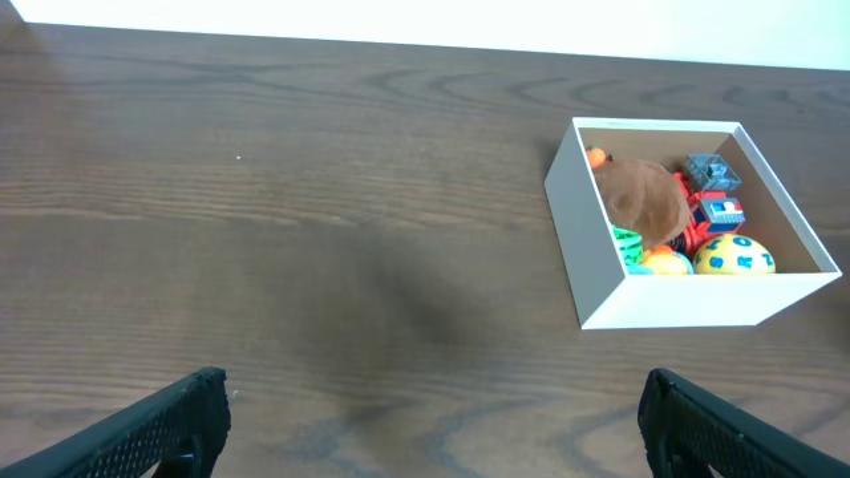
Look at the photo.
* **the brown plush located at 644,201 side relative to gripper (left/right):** Right
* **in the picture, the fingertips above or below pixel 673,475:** Above
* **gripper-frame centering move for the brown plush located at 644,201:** Right: 20.5 centimeters; down: 7.4 centimeters
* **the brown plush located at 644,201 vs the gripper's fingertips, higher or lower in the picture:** Higher
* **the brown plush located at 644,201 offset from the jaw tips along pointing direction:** 31.2 centimeters
